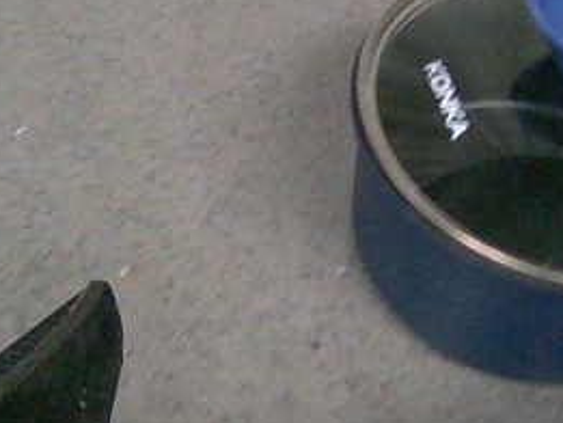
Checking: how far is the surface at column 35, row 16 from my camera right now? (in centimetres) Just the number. 46.9
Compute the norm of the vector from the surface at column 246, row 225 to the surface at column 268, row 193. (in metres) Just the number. 0.020
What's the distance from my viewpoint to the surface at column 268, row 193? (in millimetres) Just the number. 394
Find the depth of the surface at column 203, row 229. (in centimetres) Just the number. 38.1
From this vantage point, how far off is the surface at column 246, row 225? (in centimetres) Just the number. 38.2
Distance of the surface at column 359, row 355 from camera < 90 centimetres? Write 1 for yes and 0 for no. 1
